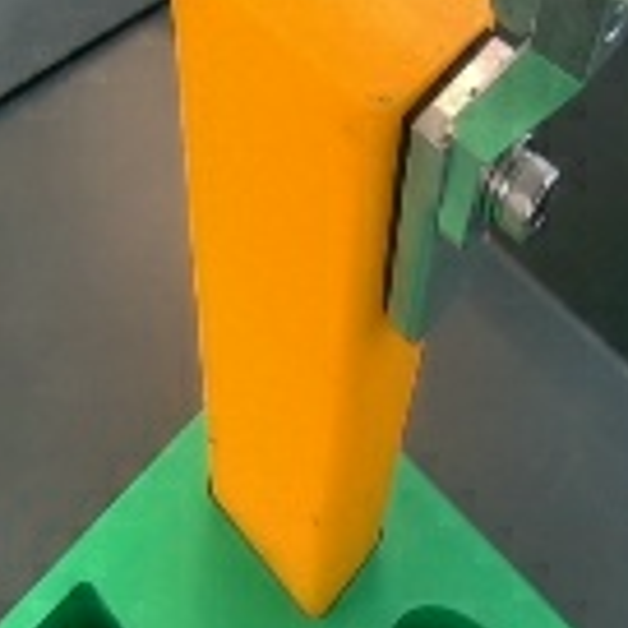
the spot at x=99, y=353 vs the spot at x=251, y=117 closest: the spot at x=251, y=117
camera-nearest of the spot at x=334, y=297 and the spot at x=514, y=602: the spot at x=334, y=297
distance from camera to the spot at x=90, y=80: 16.5 in
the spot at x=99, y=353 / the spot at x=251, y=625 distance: 5.7 in
